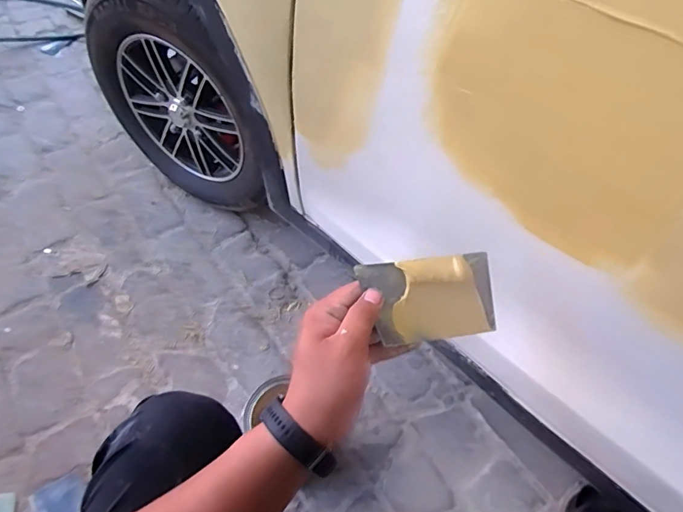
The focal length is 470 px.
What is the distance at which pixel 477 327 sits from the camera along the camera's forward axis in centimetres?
44.5

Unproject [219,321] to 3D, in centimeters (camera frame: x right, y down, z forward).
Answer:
(-27.5, 14.8, 104.3)

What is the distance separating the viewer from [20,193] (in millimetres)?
1193

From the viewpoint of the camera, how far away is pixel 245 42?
0.643 meters

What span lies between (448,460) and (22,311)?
947 millimetres

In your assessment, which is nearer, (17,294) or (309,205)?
(309,205)

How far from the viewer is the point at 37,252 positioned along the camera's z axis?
3.526ft

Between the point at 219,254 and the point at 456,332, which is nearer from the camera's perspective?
the point at 456,332

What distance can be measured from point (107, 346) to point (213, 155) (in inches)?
19.40

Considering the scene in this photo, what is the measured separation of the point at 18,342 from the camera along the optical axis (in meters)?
0.963

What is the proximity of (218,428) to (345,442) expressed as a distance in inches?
20.93

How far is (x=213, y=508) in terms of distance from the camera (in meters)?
0.356

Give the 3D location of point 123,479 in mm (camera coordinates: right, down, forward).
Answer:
(-199, 204, 417)

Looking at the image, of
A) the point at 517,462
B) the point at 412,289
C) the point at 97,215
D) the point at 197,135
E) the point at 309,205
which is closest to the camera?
the point at 412,289

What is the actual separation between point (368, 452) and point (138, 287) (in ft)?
2.040

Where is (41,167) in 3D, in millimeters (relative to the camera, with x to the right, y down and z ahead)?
(-821, -242, 1233)

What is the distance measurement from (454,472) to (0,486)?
0.824m

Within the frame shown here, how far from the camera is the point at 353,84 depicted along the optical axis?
58.6 cm

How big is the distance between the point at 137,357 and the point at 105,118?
0.789m

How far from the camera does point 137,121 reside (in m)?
1.110

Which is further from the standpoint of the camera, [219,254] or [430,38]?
[219,254]

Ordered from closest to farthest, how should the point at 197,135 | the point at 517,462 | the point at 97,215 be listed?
1. the point at 517,462
2. the point at 197,135
3. the point at 97,215

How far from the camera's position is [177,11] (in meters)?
0.788
